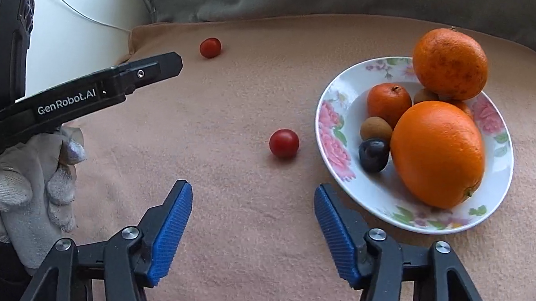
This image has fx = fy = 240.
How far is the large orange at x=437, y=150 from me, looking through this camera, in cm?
around 10.4 cm
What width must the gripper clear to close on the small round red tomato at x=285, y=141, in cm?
around 2.5 cm
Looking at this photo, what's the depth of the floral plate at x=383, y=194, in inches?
around 5.4 in
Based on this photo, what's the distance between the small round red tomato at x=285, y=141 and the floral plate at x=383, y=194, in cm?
around 8.8 cm
